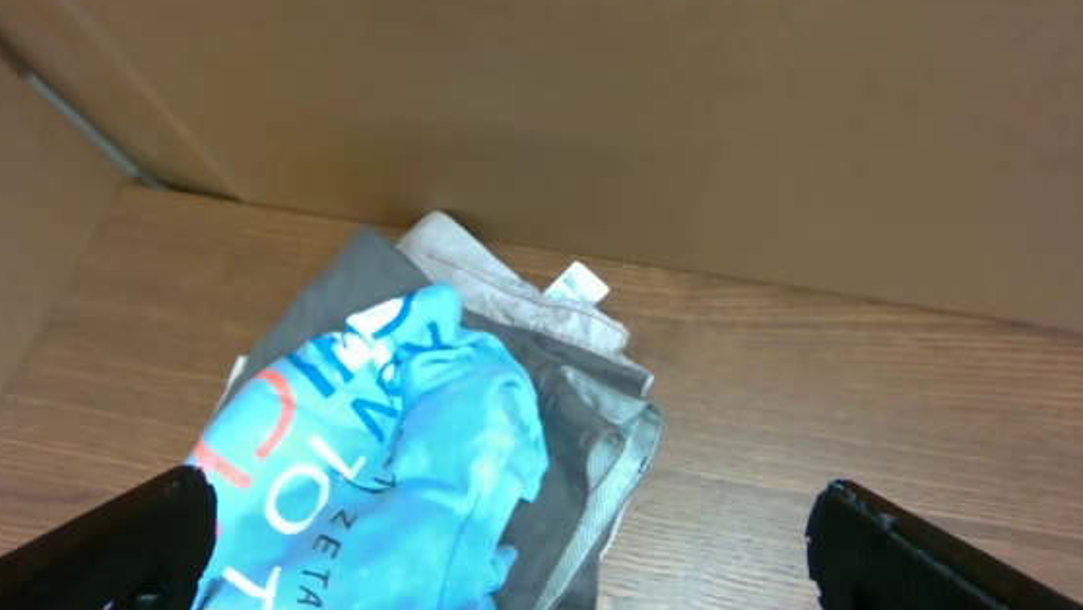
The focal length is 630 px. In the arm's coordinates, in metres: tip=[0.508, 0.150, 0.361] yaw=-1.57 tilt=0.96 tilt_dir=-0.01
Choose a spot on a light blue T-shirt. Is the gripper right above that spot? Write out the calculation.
Light blue T-shirt: pixel (369, 453)
Going straight down, the gripper lands at: (503, 591)
Offset right in the image ≈ -0.078 m
Offset up in the image ≈ 0.070 m
Image right, in the arm's axes = (cos(yaw), sin(yaw)) = (cos(-1.57), sin(-1.57)) = (0.001, -1.000)
Image up, in the arm's axes = (-sin(yaw), cos(yaw)) = (1.000, 0.001)
Move = offset right × image right + offset up × image up = -0.078 × (0.001, -1.000) + 0.070 × (1.000, 0.001) = (0.070, 0.078) m
Goal = tip + move = (0.508, 0.150) + (0.070, 0.078) = (0.578, 0.228) m
Distance to move = √(0.070² + 0.078²) = 0.105 m
Lined up (within 0.02 m)? 0.105 ≥ 0.02, so no
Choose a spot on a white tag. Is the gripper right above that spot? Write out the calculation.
White tag: pixel (577, 286)
Going straight down, the gripper lands at: (503, 591)
Offset right in the image ≈ 0.056 m
Offset up in the image ≈ 0.230 m
Image right, in the arm's axes = (cos(yaw), sin(yaw)) = (cos(-1.57), sin(-1.57)) = (0.001, -1.000)
Image up, in the arm's axes = (-sin(yaw), cos(yaw)) = (1.000, 0.001)
Move = offset right × image right + offset up × image up = 0.056 × (0.001, -1.000) + 0.230 × (1.000, 0.001) = (0.230, -0.056) m
Goal = tip + move = (0.508, 0.150) + (0.230, -0.056) = (0.738, 0.094) m
Distance to move = √(0.230² + (-0.056)²) = 0.237 m
Lined up (within 0.02 m)? 0.237 ≥ 0.02, so no
